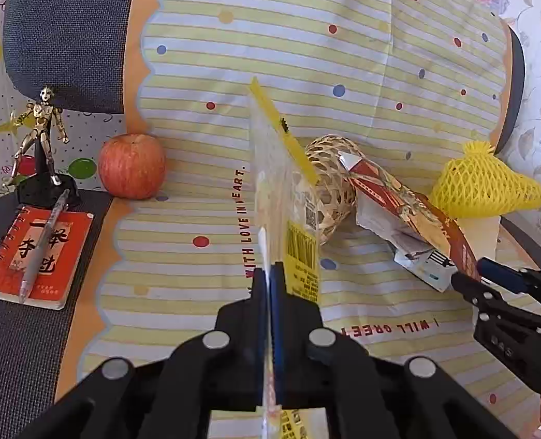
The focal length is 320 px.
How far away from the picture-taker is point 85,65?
0.264 m

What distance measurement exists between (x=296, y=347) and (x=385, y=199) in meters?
0.213

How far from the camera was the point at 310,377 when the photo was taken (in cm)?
7.2

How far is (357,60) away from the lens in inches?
12.58

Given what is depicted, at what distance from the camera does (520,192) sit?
32.5cm

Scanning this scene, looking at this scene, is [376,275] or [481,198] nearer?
[376,275]

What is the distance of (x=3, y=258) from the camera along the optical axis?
19.4 centimetres

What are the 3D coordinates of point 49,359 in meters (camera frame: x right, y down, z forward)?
(-0.147, 0.097, 0.161)

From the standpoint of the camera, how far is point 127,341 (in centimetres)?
19.4

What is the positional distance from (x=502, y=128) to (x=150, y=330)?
1.990ft

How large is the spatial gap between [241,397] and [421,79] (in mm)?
430

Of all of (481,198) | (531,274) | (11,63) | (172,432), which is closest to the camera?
(172,432)

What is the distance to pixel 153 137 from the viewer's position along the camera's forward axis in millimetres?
325

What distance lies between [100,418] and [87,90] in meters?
0.334

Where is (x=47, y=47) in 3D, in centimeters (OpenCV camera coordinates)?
(-23.8, -17.9, 24.0)

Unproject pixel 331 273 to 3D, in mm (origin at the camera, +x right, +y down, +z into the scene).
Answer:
(53, 48, 275)

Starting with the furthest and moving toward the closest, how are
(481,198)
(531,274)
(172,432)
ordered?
(481,198), (531,274), (172,432)

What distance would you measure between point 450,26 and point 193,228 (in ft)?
1.457

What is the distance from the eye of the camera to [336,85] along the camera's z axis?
0.329m

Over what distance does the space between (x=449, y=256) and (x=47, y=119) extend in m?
0.407

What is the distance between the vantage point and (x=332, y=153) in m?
0.308

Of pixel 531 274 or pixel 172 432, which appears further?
pixel 531 274

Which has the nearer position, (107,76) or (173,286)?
(173,286)
